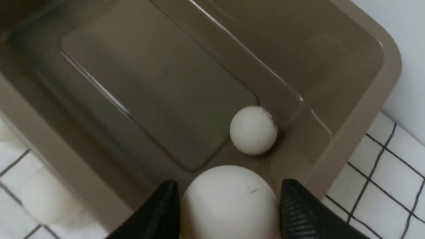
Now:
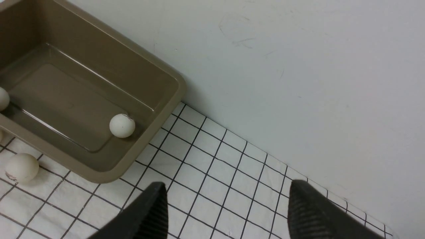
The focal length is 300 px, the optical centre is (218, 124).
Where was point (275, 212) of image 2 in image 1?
out of view
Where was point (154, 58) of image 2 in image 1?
out of view
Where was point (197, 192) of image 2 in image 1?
out of view
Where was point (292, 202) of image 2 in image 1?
on the gripper
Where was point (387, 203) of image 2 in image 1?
out of view
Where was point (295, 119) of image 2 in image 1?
out of view
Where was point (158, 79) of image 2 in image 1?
[331, 39]
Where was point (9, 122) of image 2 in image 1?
[16, 103]
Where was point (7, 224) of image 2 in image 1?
out of view
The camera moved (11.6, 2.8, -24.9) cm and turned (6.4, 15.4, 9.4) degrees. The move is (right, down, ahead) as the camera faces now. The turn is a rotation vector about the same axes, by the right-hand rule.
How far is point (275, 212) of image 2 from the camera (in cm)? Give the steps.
Same point in image 1: out of view, so can't triangulate
Depth by eye ≈ 54.1 cm
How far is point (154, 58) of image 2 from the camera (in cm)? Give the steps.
Same point in image 1: out of view, so can't triangulate
Depth by eye ≈ 50.8 cm
